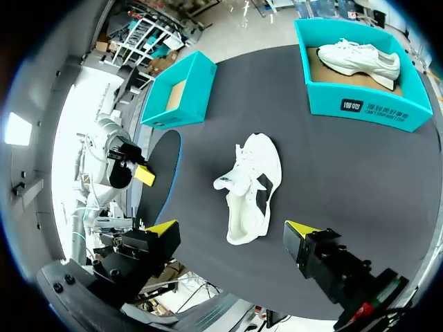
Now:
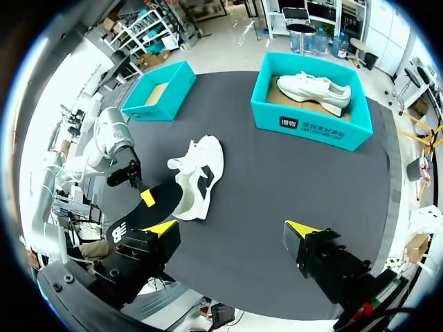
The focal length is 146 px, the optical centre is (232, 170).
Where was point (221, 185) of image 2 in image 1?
[281, 192]
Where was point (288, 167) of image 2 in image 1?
[356, 160]
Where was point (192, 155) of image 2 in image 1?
[242, 165]
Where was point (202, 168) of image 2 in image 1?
[258, 179]
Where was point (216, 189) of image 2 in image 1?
[276, 198]
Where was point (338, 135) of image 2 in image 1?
[401, 117]
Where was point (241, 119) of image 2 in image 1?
[289, 105]
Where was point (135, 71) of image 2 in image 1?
[147, 79]
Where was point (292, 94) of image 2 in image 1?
[339, 67]
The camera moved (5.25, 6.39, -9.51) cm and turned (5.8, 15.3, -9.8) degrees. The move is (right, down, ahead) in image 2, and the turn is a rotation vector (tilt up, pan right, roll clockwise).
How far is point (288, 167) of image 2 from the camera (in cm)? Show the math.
Match in image 1: (356, 160)
Lens distortion: too large to triangulate
Depth ≈ 43.6 cm
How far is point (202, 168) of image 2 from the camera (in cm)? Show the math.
Match in image 1: (258, 179)
Lens distortion: small
Corrected for the turn = (258, 179) rotated by (-5.8, -15.3, 9.8) degrees = (216, 195)
Shift in y = 195 - 168 = 27 px
Pixels from centre = 195 - 170 = 25 px
Depth = (focal length · move down - pixels from centre · move ahead) / shift = (146 · 6.39 - 25 · (-9.51)) / 27 = (932.94 - (-237.75)) / 27 = 1170.69 / 27 = 43.4 cm
